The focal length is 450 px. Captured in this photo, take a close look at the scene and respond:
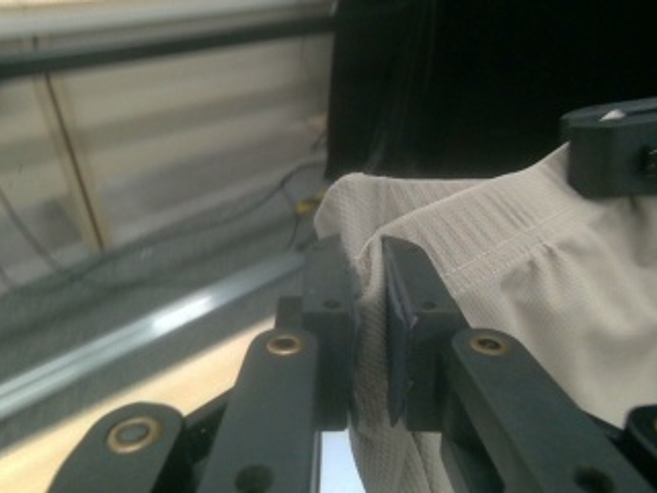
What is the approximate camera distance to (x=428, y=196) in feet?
0.423

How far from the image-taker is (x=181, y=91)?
1351 mm

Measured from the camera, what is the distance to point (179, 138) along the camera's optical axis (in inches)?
56.11

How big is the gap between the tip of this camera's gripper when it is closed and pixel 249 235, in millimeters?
1482

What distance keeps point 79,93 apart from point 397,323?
1327 mm

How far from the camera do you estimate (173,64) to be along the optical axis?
128.7cm

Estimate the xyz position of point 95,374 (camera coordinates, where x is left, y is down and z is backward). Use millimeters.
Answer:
(586, 323, -1100)

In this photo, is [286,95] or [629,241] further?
[286,95]

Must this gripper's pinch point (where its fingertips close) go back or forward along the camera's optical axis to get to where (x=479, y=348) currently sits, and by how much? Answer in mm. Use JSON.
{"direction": "back", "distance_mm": 42}

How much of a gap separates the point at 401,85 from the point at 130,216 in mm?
1029

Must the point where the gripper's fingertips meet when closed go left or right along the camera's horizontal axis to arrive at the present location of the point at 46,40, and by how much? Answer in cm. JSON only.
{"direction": "left", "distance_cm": 67.3}

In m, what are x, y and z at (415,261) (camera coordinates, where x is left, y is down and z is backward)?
(-0.019, 0.003, -0.096)

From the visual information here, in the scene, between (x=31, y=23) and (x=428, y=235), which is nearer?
(x=428, y=235)

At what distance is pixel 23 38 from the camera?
99.5cm

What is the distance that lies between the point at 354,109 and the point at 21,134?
37.57 inches

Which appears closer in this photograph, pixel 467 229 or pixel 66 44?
pixel 467 229

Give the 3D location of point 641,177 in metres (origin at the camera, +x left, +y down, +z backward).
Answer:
(-0.092, -0.020, -0.132)

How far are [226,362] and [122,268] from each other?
112.6 centimetres

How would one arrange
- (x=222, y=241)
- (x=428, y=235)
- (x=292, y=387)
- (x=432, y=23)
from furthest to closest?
(x=222, y=241), (x=432, y=23), (x=428, y=235), (x=292, y=387)

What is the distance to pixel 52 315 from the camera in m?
1.220

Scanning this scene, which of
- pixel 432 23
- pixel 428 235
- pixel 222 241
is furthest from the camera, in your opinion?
pixel 222 241

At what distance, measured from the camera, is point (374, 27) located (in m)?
1.281

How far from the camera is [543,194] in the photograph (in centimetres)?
14.1

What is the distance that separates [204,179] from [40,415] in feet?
3.431

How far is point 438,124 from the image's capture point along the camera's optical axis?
1.387 meters

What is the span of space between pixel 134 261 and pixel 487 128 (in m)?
1.160

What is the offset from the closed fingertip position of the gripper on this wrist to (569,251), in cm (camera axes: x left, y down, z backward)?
(-6.2, -0.6, -1.5)
